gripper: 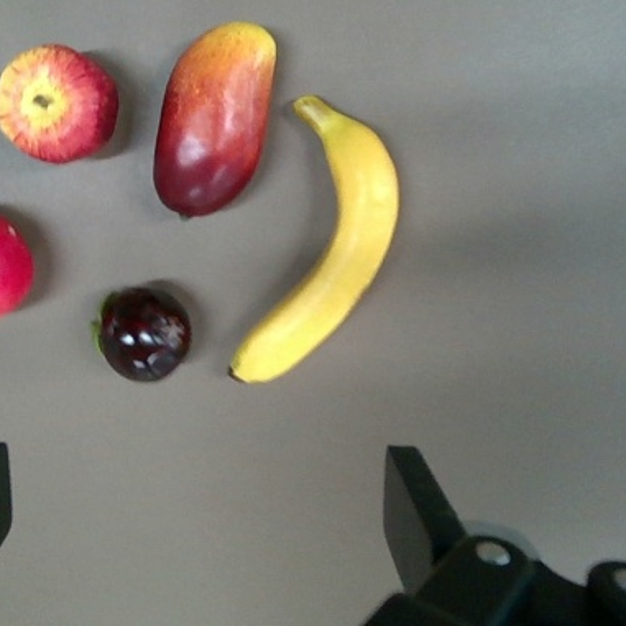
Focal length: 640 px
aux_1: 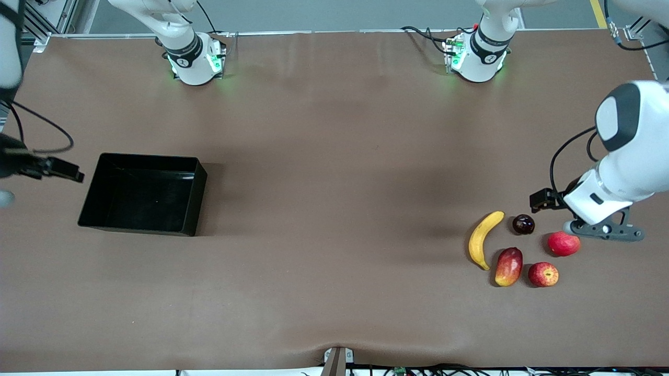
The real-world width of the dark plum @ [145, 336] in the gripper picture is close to 6 cm.
